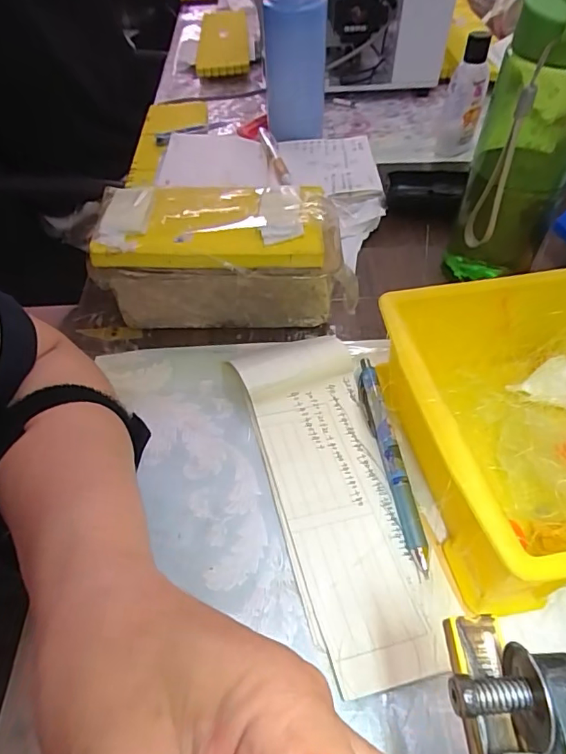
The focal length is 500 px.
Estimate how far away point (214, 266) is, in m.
0.337
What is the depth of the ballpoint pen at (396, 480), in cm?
30.8
